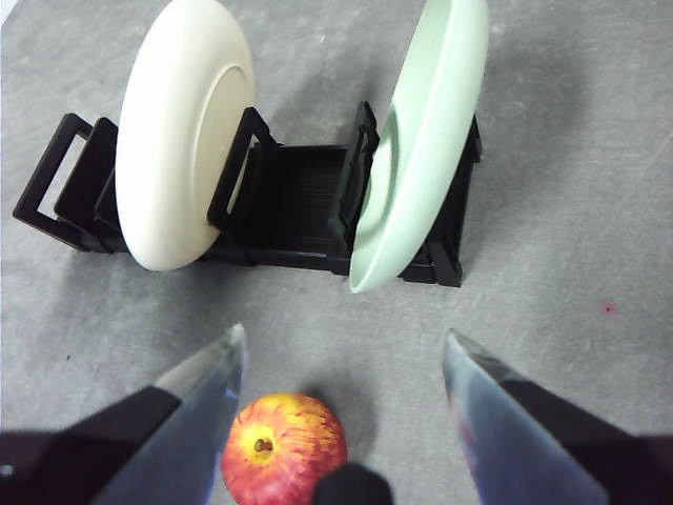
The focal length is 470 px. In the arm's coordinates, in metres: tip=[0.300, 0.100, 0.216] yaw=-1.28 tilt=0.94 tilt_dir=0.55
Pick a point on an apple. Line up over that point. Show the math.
Apple: at (286, 442)
Going straight down, the gripper lands at: (447, 447)
Error right in the image ≈ -0.082 m
Error up in the image ≈ -0.004 m
Image right, in the arm's axes = (cos(yaw), sin(yaw)) = (cos(-1.28), sin(-1.28)) = (0.287, -0.958)
Image up, in the arm's axes = (-sin(yaw), cos(yaw)) = (0.958, 0.287)
Move = error right × image right + error up × image up = -0.082 × (0.287, -0.958) + (-0.004) × (0.958, 0.287) = (-0.027, 0.077) m
Target = tip + move = (0.300, 0.100) + (-0.027, 0.077) = (0.273, 0.177) m
Distance to move = √((-0.027)² + 0.077²) = 0.082 m
Lined up to begin with (within 0.02 m)? 0.082 ≥ 0.02, so no
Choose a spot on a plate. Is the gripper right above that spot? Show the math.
Plate: at (190, 89)
Going straight down, the gripper lands at: (447, 447)
Error right in the image ≈ -0.108 m
Error up in the image ≈ 0.177 m
Image right, in the arm's axes = (cos(yaw), sin(yaw)) = (cos(-1.28), sin(-1.28)) = (0.287, -0.958)
Image up, in the arm's axes = (-sin(yaw), cos(yaw)) = (0.958, 0.287)
Move = error right × image right + error up × image up = -0.108 × (0.287, -0.958) + 0.177 × (0.958, 0.287) = (0.139, 0.154) m
Target = tip + move = (0.300, 0.100) + (0.139, 0.154) = (0.439, 0.254) m
Distance to move = √(0.139² + 0.154²) = 0.207 m
Lined up (within 0.02 m)? 0.207 ≥ 0.02, so no
